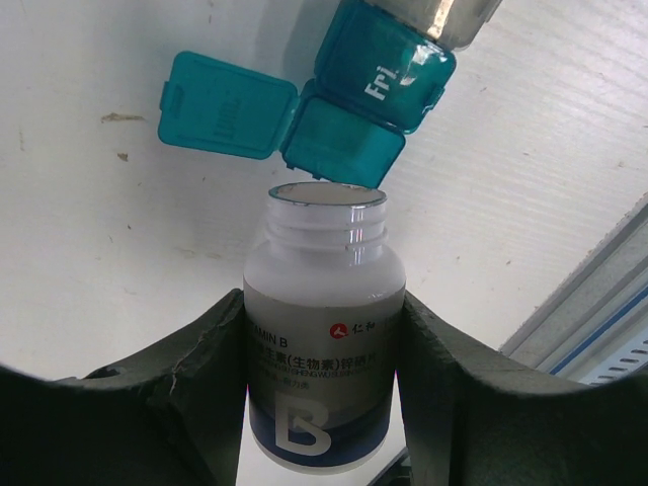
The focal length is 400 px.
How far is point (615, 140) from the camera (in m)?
0.168
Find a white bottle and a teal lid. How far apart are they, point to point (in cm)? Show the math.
White bottle: at (325, 280), depth ≈ 10.4 cm
Teal lid: at (221, 106), depth ≈ 11.8 cm
Offset in the image plane ≈ 5.9 cm
Depth offset = 11.8 - 10.4 = 1.4 cm
Distance = √(offset in the image plane² + depth offset²) = √(5.9² + 1.4²) = 6.1 cm
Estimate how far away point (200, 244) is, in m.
0.188
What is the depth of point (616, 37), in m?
0.142
